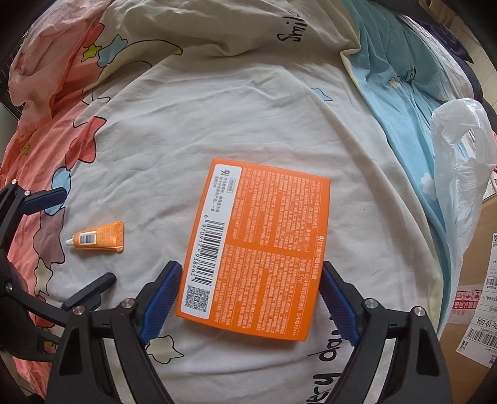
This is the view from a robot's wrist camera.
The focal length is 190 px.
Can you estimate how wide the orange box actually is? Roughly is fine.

7 centimeters

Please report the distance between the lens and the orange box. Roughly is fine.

10 centimeters

